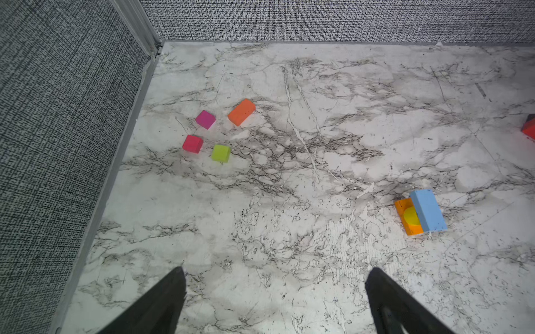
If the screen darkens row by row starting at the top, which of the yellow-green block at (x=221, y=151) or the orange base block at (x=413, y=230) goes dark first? the yellow-green block
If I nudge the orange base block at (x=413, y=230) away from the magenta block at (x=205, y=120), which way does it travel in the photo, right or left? right
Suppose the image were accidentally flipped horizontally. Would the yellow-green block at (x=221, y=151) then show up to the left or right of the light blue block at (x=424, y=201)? right
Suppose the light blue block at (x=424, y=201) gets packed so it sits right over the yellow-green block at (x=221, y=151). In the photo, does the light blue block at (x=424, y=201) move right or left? left
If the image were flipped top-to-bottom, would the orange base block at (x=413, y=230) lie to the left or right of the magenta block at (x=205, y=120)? right
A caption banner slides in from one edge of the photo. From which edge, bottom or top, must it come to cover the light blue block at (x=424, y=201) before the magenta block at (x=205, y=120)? bottom
